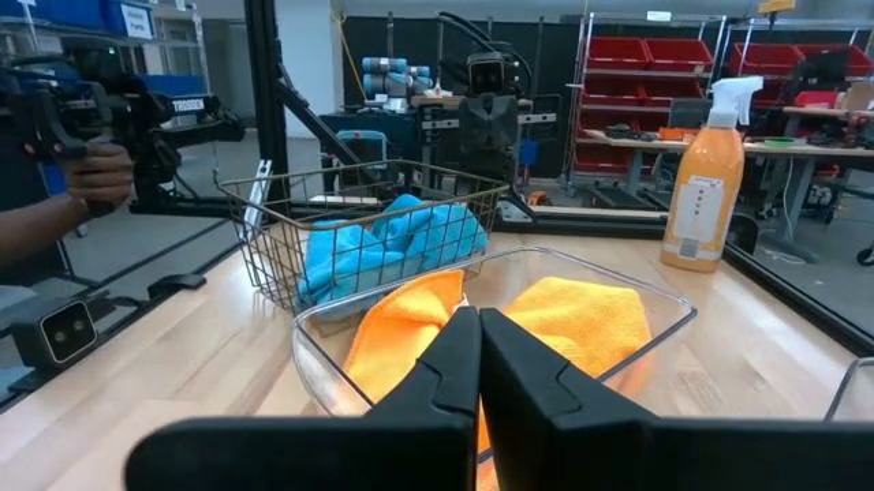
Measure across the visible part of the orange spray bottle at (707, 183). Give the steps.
Physical span ≈ 24.8 cm
Edge pixels: (689, 269), (731, 79)
Span in pixels = √((731 - 689)² + (269 - 79)²) = 195 px
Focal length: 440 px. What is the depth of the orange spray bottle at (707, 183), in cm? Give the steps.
Depth = focal length × physical span / span in pixels = 440 × 24.8 / 195 = 56.0 cm
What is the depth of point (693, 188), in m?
0.58
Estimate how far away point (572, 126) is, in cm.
390.2
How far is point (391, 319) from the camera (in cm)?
29.4
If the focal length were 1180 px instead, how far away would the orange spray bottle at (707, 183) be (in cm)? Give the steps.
Depth = focal length × physical span / span in pixels = 1180 × 24.8 / 195 = 150.1 cm
